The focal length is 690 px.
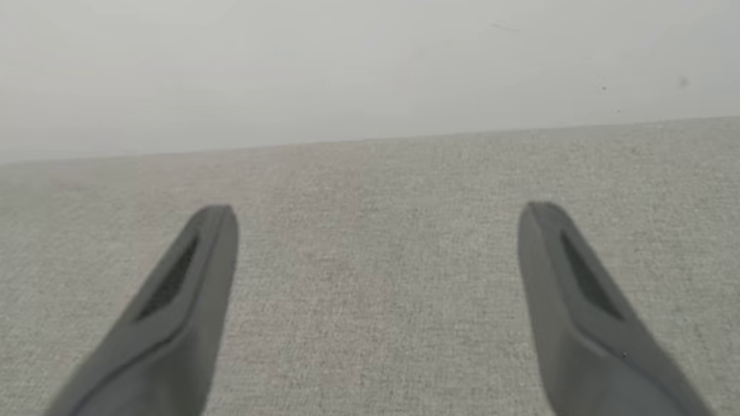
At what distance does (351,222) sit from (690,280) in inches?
6.47

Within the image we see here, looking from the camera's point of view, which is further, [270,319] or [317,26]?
[317,26]

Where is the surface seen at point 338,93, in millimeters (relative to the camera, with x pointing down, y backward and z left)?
(-103, -624, 29)

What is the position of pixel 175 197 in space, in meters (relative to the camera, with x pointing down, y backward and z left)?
(-0.007, -0.434, 0.121)

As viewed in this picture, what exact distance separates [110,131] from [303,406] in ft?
1.500

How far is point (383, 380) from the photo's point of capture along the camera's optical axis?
0.284m

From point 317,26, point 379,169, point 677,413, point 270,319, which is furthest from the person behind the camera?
point 317,26

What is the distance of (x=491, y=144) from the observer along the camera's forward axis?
43.4cm

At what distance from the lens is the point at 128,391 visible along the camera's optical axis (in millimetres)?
80

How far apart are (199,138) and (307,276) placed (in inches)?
13.98

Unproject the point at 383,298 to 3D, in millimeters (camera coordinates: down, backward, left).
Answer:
(40, -322, -6)

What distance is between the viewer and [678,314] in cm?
29.0

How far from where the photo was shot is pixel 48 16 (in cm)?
58.6

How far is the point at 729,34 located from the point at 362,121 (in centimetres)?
32.8

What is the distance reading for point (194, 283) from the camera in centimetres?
9.4

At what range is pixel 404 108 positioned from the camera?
0.632 metres

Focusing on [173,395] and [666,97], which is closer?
[173,395]

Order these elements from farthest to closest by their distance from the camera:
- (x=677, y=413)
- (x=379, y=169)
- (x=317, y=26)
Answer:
1. (x=317, y=26)
2. (x=379, y=169)
3. (x=677, y=413)

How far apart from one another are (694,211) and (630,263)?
5.5cm

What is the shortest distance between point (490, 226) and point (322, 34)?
301 millimetres

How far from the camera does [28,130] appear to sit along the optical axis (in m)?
0.653

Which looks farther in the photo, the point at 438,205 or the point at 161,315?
the point at 438,205

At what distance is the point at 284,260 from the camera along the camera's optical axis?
0.357 metres
